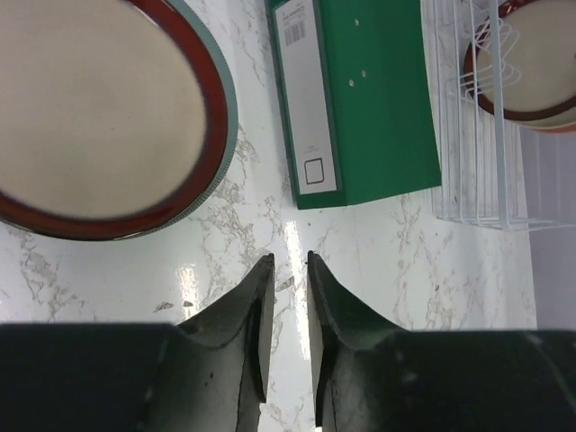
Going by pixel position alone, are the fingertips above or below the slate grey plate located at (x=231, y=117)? below
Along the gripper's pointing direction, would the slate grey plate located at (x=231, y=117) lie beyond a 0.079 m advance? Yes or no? yes
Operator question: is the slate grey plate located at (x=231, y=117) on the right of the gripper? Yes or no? no
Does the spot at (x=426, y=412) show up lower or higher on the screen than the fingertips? lower
